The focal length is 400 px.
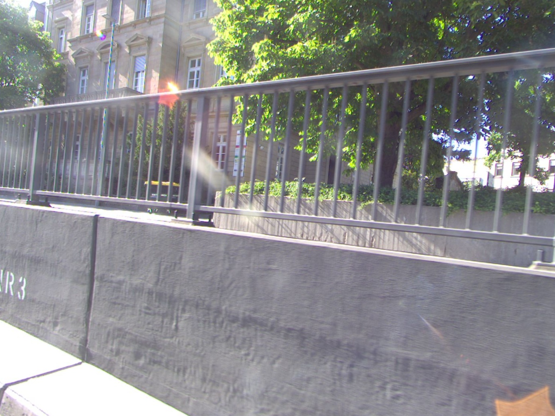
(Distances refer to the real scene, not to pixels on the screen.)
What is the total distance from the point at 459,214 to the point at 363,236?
1.84 meters

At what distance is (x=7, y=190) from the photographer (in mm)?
4667

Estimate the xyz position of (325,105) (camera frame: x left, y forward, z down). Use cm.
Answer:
(-31, 250, -62)

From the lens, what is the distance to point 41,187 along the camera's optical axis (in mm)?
4302

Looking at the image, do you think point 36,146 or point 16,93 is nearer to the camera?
point 36,146

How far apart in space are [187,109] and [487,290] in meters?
4.33

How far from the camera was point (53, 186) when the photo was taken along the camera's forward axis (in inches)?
163

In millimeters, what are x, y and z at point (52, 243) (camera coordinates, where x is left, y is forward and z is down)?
(1899, 3453, 293)

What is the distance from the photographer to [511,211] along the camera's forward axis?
6.79 m

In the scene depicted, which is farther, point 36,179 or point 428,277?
point 428,277

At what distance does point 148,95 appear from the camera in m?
3.35

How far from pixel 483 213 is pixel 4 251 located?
6952mm

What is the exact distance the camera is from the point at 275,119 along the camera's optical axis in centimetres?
271

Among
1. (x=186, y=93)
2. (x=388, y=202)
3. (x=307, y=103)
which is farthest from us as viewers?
(x=388, y=202)

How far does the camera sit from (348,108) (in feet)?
7.67

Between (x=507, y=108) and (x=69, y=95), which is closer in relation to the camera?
(x=507, y=108)

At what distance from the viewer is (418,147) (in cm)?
1340

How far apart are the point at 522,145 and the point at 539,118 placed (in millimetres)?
7648

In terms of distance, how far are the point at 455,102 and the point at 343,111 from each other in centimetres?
64

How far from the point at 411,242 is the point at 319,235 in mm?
2003

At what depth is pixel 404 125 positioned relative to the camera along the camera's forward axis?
2.21 metres

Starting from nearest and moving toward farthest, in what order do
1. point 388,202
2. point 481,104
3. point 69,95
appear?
1. point 481,104
2. point 388,202
3. point 69,95

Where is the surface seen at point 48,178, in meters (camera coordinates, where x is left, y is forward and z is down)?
(2.33, 4.20, -0.29)
